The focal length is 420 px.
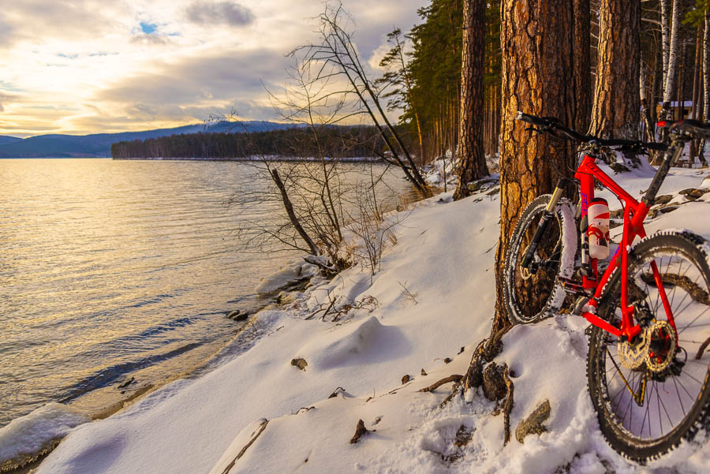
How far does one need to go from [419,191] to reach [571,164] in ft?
35.1

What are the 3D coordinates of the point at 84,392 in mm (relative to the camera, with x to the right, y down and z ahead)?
(-3633, 2090, 5617)

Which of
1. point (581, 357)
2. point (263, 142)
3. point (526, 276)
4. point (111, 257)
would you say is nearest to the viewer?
point (581, 357)

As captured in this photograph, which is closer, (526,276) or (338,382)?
(526,276)

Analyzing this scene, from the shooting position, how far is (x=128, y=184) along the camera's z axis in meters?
39.6

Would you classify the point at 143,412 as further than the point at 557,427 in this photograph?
Yes

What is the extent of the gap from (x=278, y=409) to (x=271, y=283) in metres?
6.11

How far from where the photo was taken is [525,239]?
3.31 m

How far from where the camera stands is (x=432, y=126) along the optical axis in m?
46.5

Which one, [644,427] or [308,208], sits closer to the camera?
[644,427]

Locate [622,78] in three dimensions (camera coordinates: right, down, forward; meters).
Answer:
(4.49, -2.66, 7.00)

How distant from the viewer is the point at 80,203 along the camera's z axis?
1030 inches

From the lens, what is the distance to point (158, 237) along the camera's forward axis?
15.1 meters

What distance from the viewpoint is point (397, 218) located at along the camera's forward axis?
9.49 meters

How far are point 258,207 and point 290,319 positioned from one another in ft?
48.8

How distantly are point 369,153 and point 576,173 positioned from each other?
8051 mm

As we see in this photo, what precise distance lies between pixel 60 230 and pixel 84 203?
10.4m

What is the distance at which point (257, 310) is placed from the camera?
26.8 ft

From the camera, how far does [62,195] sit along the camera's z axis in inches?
1245

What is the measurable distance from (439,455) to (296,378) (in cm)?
234

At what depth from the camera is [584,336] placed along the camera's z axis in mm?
2309

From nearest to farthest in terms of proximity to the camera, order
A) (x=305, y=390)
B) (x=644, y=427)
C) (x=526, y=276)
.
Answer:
(x=644, y=427) < (x=526, y=276) < (x=305, y=390)

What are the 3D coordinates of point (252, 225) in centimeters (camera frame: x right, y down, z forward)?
(-400, -43, 1625)
